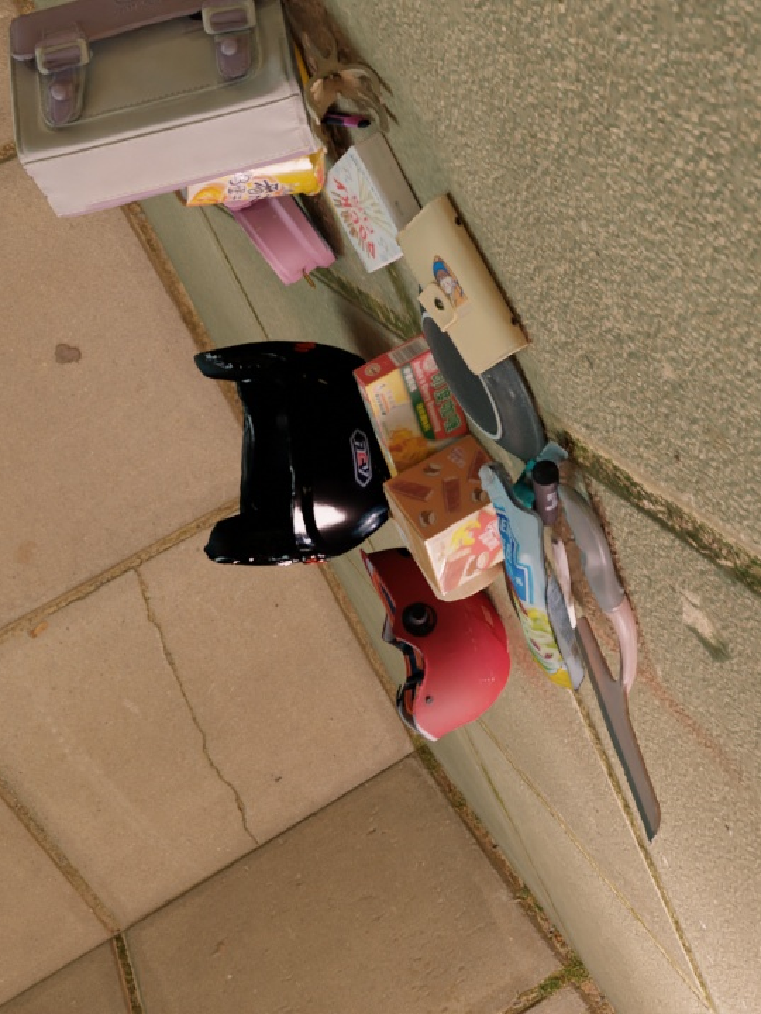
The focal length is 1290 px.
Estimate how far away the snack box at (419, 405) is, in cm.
113.6
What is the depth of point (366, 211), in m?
0.98
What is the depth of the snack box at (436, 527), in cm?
116.0
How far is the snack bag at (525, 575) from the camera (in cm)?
104.0
